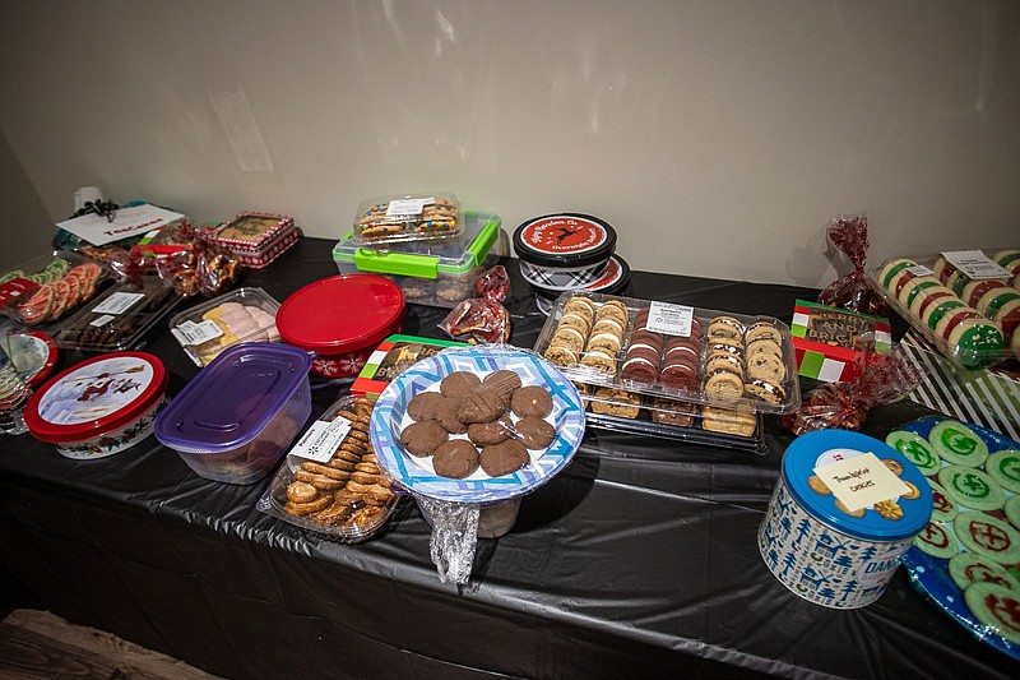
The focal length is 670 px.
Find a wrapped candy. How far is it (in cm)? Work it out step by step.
Location: (857, 392)
Endpoints: (788, 429), (912, 361)
Apparent span = √((912 - 788)² + (429 - 361)²) = 141 px
True span ≈ 16.7 cm
Depth = focal length × true span / apparent span = 670 × 16.7 / 141 = 79.4 cm
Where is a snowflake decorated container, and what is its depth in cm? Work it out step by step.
Location: (834, 532)
Endpoints: (810, 601), (871, 438)
Apparent span = √((871 - 810)² + (601 - 438)²) = 174 px
True span ≈ 16.2 cm
Depth = focal length × true span / apparent span = 670 × 16.2 / 174 = 62.4 cm
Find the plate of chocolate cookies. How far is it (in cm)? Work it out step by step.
Location: (477, 424)
Endpoints: (372, 436), (582, 411)
Apparent span = √((582 - 372)² + (436 - 411)²) = 211 px
True span ≈ 22.5 cm
Depth = focal length × true span / apparent span = 670 × 22.5 / 211 = 71.4 cm
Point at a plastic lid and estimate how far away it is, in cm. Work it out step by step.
Location: (232, 398)
Endpoints: (163, 443), (304, 351)
Apparent span = √((304 - 163)² + (443 - 351)²) = 168 px
True span ≈ 20.6 cm
Depth = focal length × true span / apparent span = 670 × 20.6 / 168 = 82.2 cm
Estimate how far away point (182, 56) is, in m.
1.16
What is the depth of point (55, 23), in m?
1.20
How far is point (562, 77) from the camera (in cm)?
98.9
